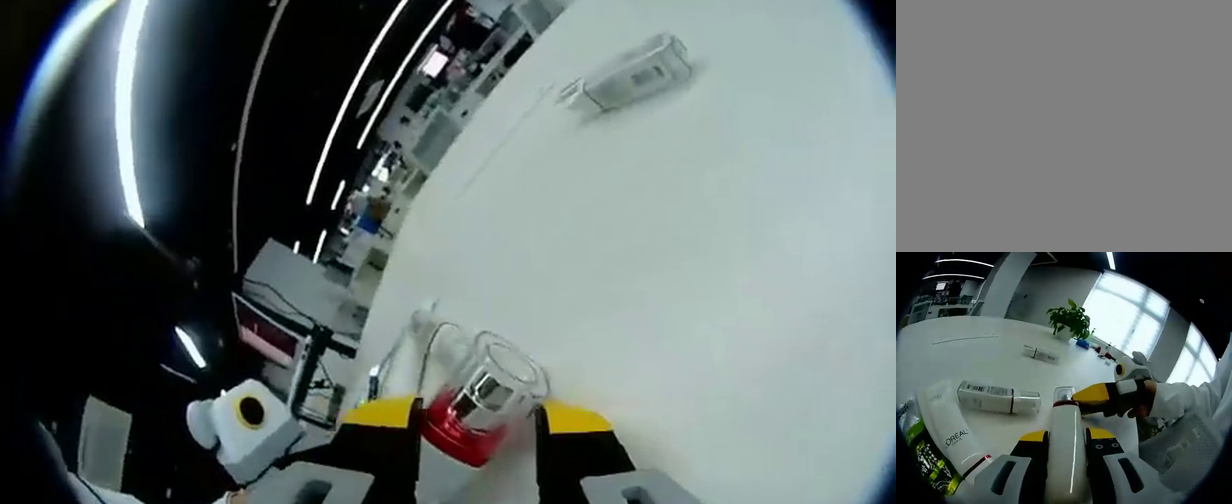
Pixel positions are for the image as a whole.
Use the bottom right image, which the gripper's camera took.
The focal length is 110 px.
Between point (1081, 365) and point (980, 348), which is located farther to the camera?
point (1081, 365)

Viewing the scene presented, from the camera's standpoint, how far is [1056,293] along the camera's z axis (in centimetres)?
219.2

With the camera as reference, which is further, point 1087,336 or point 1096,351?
point 1096,351

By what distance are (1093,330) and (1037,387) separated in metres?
1.37

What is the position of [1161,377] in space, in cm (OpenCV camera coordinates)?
(200.9, -1.8, 173.0)

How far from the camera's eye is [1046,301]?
233.0 cm

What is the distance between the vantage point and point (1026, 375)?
0.24m

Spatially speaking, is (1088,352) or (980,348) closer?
(980,348)

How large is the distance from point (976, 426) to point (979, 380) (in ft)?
0.32

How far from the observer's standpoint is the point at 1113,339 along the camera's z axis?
6.807 ft

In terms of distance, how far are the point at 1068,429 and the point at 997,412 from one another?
10.1 cm

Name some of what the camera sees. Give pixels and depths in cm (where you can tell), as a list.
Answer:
- boxed bottle (998, 397): 12.2 cm
- white table (990, 352): 25.3 cm
- white tube (950, 433)

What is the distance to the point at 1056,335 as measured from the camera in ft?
2.77

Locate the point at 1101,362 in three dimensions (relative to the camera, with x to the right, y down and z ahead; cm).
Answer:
(25.9, -11.5, 79.5)

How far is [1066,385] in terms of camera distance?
28.2 cm

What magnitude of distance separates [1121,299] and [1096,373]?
235.5 cm

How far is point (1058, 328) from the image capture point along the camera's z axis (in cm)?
80.8

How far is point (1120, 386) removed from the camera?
0.452ft
